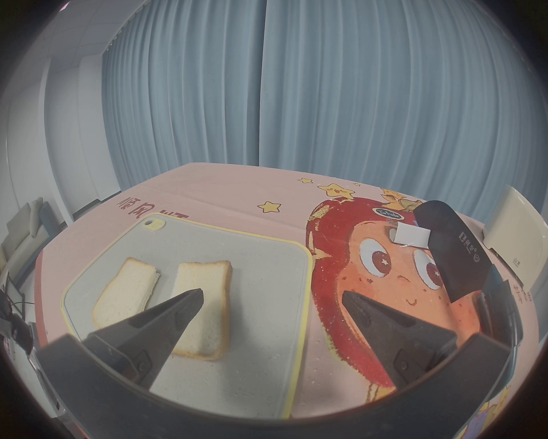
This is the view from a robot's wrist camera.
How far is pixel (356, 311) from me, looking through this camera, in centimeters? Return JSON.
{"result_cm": 7.4}

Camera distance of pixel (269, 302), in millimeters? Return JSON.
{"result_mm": 106}

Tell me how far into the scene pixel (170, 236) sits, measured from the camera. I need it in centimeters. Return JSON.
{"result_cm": 16.3}

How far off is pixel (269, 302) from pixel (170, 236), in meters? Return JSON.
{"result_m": 0.145}

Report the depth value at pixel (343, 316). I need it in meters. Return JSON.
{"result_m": 0.098}

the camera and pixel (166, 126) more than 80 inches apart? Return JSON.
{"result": false}

